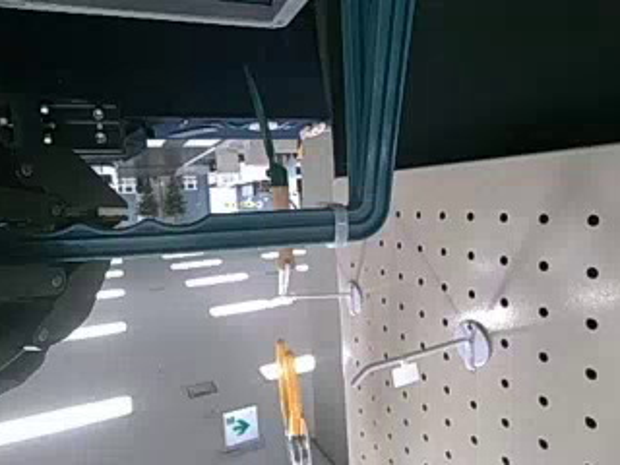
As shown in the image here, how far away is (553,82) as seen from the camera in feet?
0.875

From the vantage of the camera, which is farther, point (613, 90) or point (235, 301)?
point (235, 301)

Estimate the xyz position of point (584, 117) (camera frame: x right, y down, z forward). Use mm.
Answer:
(161, -68, 251)

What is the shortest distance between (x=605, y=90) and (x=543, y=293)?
0.122m

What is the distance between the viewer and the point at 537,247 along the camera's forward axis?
0.261 meters

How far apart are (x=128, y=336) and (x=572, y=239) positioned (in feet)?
12.353

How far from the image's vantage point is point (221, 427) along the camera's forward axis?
9.843ft

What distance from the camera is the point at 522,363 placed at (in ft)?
0.910

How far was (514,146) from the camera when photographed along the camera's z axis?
0.967 feet

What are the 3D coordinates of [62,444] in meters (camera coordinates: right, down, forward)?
(-1.648, 1.419, 2.719)

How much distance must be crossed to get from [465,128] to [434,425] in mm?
251

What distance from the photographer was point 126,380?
3153mm

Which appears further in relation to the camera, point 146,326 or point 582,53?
point 146,326

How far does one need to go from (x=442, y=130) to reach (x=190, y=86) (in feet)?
4.240

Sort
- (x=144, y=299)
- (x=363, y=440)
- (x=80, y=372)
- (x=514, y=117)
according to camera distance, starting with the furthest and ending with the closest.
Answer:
(x=144, y=299)
(x=80, y=372)
(x=363, y=440)
(x=514, y=117)

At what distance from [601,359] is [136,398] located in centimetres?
336.5

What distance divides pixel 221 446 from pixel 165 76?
98.49 inches

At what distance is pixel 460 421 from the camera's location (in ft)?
1.099

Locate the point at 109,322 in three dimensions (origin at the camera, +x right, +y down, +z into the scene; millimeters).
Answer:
(-1744, 786, 3586)

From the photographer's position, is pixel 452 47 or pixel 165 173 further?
pixel 165 173

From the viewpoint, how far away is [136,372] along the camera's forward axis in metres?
3.220

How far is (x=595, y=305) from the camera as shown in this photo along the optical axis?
9.12 inches

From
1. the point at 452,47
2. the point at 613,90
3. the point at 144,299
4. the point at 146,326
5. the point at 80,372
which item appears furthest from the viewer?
the point at 144,299
